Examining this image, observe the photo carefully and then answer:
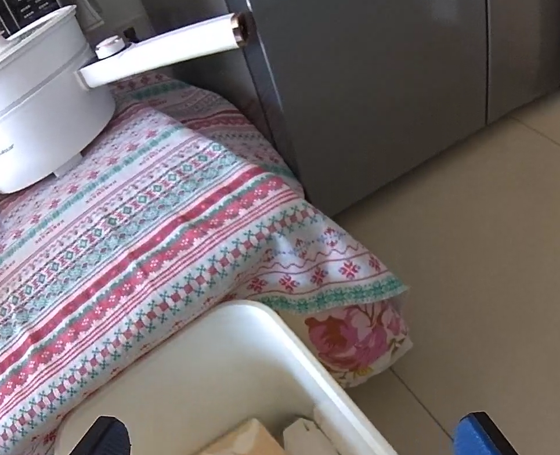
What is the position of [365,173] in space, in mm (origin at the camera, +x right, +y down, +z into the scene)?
(134, -88, 676)

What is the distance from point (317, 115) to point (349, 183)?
142mm

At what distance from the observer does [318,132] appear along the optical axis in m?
0.588

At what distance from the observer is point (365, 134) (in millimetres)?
633

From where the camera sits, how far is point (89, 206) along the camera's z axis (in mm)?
431

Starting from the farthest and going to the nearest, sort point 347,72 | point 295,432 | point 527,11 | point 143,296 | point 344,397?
point 527,11, point 347,72, point 295,432, point 143,296, point 344,397

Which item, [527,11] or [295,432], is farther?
[527,11]

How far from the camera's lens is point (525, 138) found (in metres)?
0.793

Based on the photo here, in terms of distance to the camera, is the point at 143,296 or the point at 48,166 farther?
the point at 48,166

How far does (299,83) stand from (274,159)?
0.441 ft

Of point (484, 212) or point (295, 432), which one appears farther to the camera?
point (484, 212)

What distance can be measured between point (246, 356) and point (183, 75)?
70.3 cm

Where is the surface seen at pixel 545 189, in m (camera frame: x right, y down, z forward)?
(0.485, -0.087, 0.691)

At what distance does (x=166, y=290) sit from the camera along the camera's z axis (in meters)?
0.311

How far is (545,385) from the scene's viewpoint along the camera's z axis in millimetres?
467

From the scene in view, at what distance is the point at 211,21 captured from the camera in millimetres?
440

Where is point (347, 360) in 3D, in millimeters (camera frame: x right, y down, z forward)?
(69, 133, 419)

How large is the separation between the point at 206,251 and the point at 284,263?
0.066 m

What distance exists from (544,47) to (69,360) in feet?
3.227

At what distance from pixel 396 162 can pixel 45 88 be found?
535 mm

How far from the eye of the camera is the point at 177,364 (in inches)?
13.59

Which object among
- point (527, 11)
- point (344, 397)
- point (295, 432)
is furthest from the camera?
point (527, 11)

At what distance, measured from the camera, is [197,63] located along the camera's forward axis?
29.32 inches
